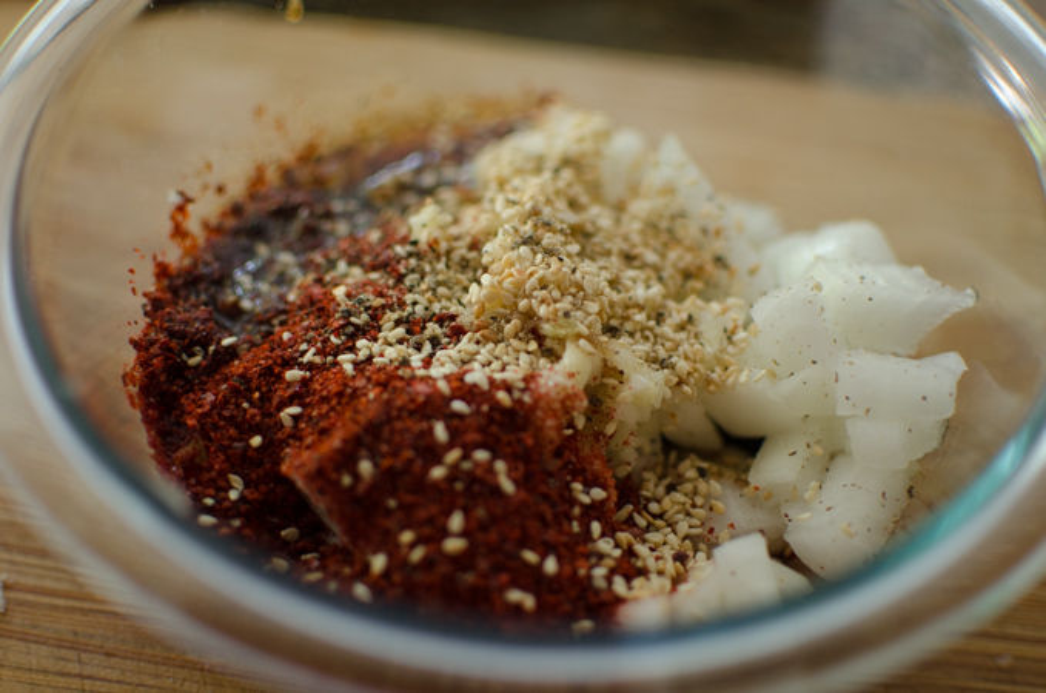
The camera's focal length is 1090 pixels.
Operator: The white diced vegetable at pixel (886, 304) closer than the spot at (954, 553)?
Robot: no
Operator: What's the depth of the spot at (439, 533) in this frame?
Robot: 11.3 centimetres
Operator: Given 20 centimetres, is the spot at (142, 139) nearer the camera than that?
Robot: yes
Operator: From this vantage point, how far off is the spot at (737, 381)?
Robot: 13.8 centimetres
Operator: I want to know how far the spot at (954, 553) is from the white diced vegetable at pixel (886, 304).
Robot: 4.1 centimetres
